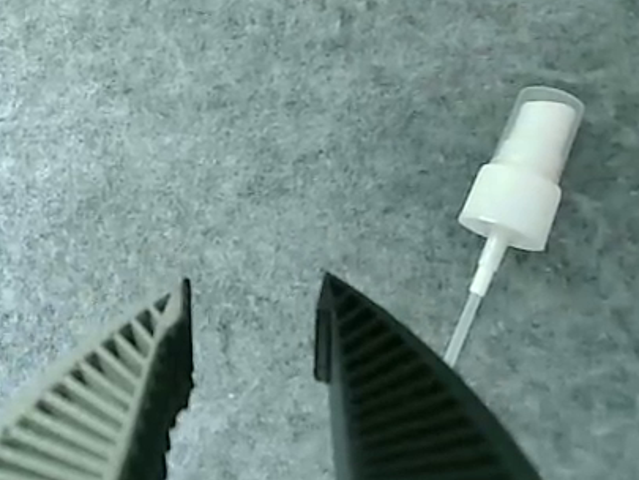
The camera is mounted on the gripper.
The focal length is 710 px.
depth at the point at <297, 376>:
21 cm
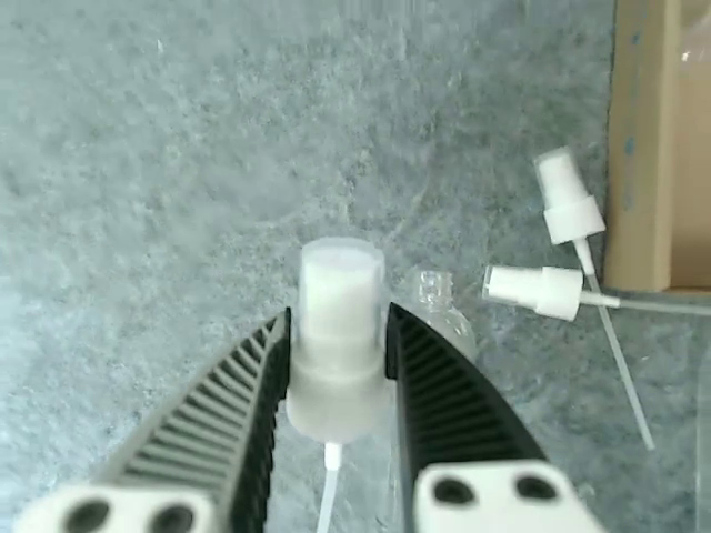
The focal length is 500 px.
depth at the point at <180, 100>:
26 cm
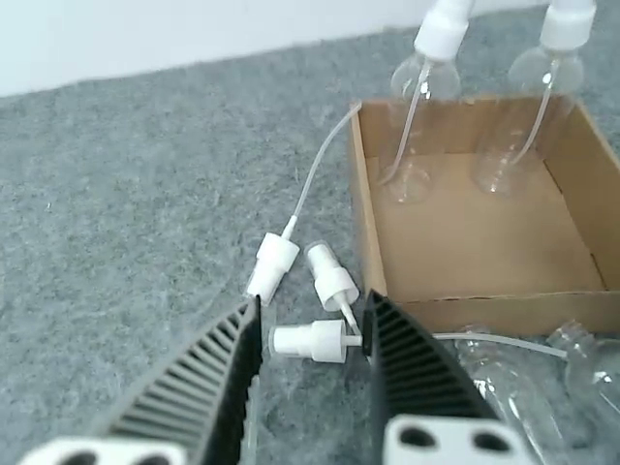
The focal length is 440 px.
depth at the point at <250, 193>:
37 cm
